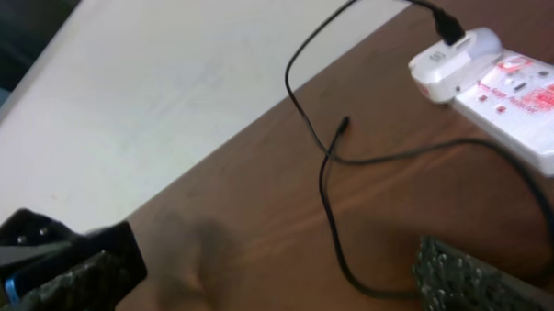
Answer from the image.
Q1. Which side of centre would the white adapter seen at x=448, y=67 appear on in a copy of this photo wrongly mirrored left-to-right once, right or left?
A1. left

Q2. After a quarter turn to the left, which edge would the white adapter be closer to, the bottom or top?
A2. top

